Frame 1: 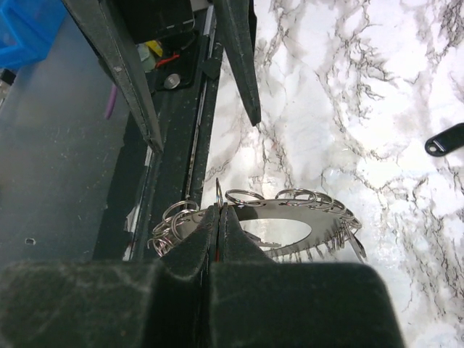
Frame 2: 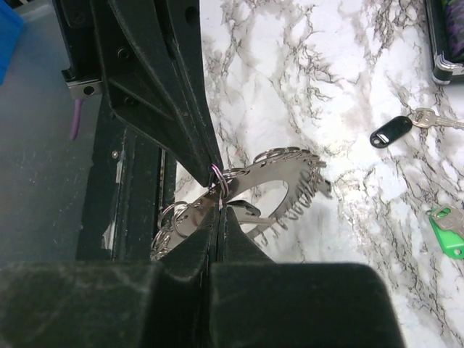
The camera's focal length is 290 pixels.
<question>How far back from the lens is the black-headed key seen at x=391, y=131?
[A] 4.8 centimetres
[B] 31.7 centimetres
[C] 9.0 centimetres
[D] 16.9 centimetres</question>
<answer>B</answer>
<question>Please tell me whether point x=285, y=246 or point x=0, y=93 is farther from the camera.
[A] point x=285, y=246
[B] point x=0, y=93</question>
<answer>B</answer>
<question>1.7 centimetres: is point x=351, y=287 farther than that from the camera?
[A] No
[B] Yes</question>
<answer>B</answer>
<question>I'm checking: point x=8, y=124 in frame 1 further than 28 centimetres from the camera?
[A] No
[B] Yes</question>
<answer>B</answer>
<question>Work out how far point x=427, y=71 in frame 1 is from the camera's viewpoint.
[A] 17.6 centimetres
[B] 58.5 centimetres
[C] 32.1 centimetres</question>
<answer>C</answer>
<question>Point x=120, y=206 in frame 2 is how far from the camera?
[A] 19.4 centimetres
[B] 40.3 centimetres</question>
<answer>B</answer>
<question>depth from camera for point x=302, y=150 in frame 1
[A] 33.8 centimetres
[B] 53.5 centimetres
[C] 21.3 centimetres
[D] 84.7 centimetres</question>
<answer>A</answer>
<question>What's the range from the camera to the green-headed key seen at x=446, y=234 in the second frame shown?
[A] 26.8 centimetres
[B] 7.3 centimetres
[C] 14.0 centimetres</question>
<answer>A</answer>
